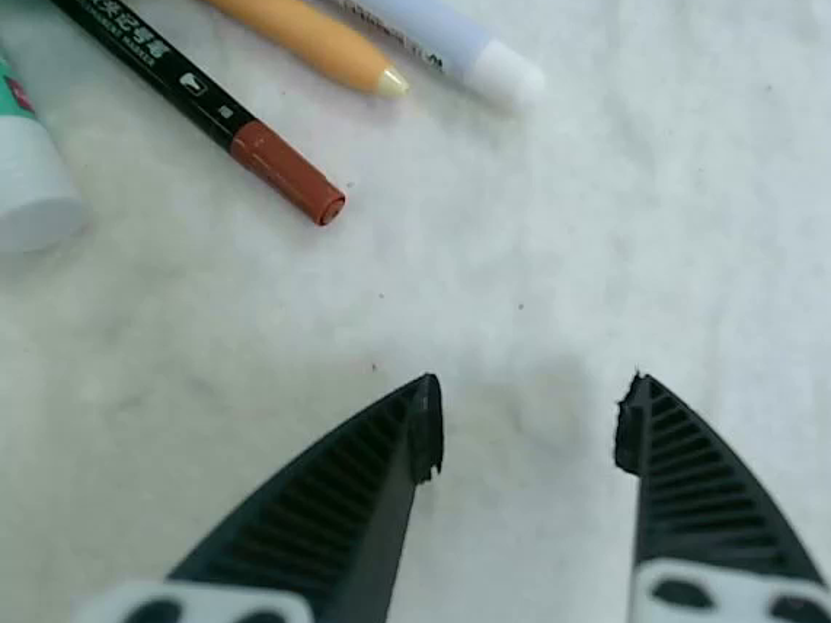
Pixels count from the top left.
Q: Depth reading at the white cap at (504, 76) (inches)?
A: The white cap at (504, 76) sits about 6.3 inches away.
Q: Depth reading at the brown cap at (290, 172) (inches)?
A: The brown cap at (290, 172) sits about 6.0 inches away.
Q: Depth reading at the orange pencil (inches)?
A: The orange pencil sits about 6.4 inches away.
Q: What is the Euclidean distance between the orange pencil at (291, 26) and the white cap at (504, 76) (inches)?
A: Straight line: 2.1 inches.
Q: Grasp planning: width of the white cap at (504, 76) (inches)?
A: Roughly 0.7 inches.
